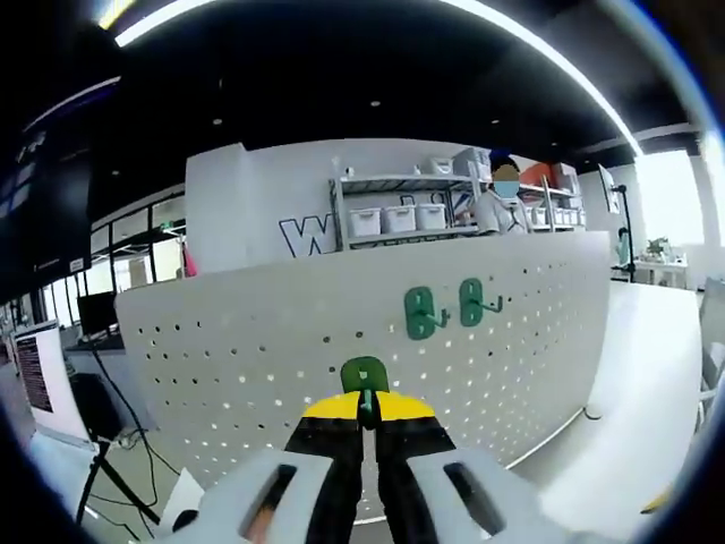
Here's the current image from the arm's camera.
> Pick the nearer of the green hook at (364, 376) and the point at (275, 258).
The green hook at (364, 376), by the look of it.
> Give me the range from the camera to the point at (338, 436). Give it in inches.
Depth: 2.7 inches.
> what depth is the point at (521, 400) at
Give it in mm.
Estimated at 232 millimetres.
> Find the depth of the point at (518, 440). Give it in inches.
Looks like 9.6 inches.
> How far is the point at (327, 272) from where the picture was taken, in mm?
It's 175 millimetres away.
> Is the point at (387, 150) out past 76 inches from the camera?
Yes.
